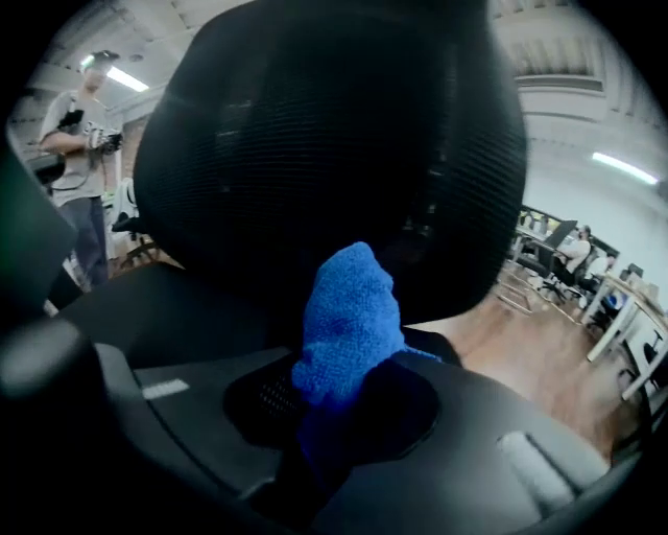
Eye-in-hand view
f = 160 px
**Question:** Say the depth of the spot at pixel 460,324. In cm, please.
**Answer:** Estimated at 87.8 centimetres.

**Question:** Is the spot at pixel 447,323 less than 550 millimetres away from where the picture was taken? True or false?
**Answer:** false

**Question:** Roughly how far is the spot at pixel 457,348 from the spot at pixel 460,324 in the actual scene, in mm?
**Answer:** Just about 238 millimetres.

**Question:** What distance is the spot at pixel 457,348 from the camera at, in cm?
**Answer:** 71.3 centimetres or so.

